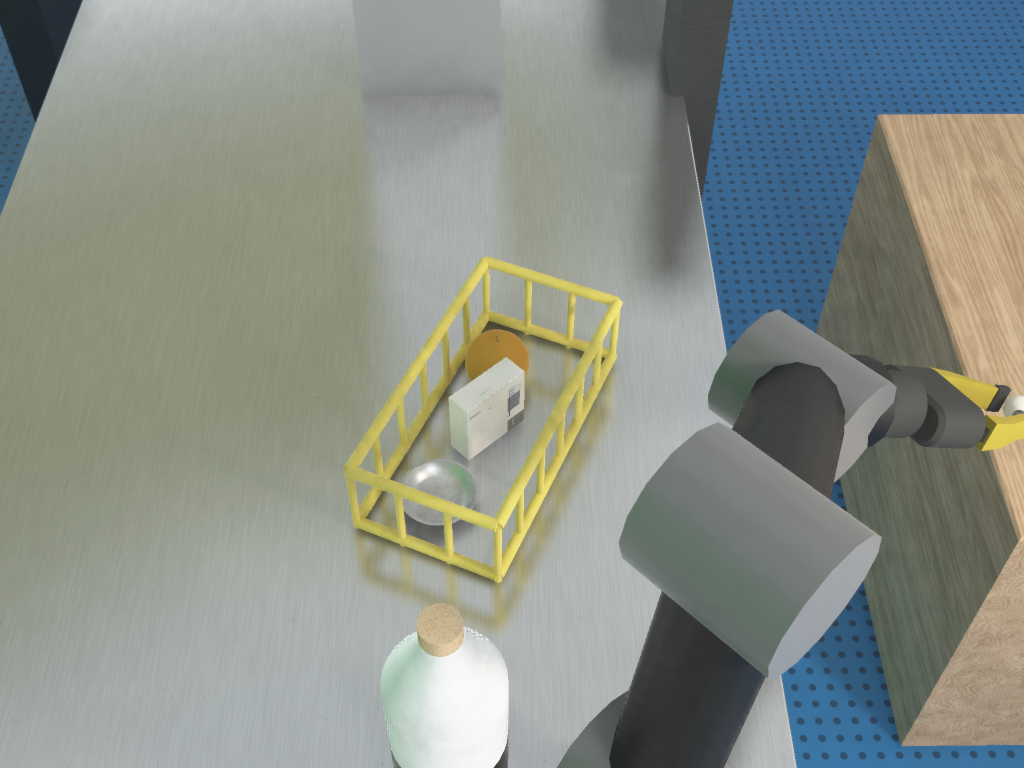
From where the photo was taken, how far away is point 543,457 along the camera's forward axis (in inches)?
46.12

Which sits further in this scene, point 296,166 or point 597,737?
point 296,166

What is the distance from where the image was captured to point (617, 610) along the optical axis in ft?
3.764

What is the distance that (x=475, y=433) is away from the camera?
1.236m

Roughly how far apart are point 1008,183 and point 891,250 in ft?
0.653

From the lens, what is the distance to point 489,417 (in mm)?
1238

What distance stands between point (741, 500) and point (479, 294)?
0.753m

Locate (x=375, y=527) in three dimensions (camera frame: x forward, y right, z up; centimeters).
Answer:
(119.1, -13.2, -13.9)

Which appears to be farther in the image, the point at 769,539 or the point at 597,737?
the point at 597,737

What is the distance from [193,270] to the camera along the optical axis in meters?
1.438

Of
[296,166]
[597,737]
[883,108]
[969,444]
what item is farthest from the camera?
[883,108]

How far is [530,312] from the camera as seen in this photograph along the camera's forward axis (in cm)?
134.8

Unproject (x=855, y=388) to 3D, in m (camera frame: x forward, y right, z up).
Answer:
(0.973, 0.272, -0.004)

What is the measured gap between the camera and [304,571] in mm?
1173

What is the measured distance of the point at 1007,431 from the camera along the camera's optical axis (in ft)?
3.616

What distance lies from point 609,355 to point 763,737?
1.464 ft

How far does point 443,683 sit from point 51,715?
0.462 m
